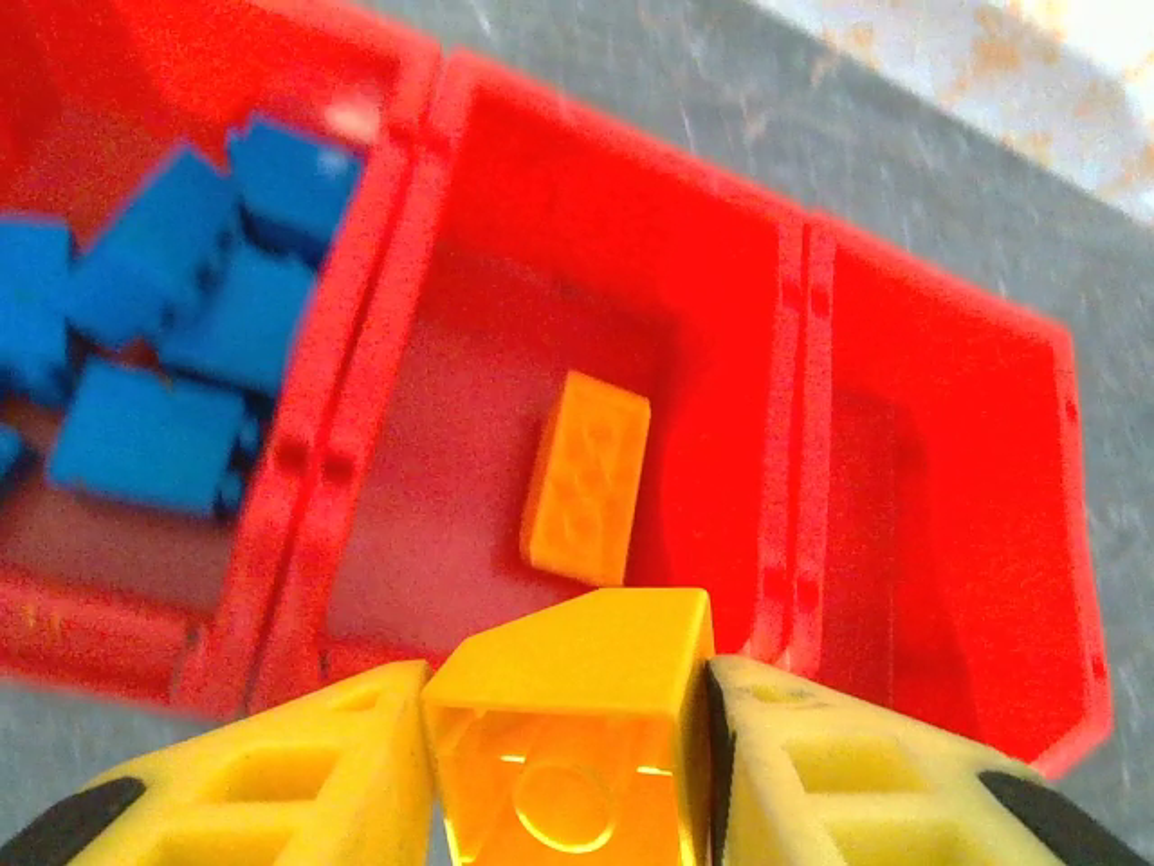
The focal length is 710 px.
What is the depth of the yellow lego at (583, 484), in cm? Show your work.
Real size ~ 6.7 cm
Edges: (568, 577), (601, 381)
Apparent size = sqrt((601 - 568)**2 + (577 - 381)**2) = 199 px
Distance = focal length * real size / apparent size = 710 * 6.7 / 199 = 23.9 cm
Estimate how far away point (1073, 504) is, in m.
0.237
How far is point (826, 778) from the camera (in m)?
0.070
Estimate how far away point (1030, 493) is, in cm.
24.9
